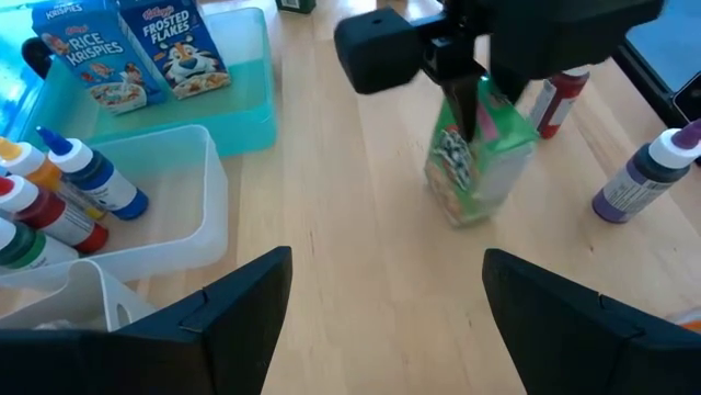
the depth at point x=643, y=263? 30.7 centimeters.
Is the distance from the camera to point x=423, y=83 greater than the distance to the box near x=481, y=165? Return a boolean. True
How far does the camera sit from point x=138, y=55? 39.9 centimeters.
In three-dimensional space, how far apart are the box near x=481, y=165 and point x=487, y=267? 17.3 centimeters.
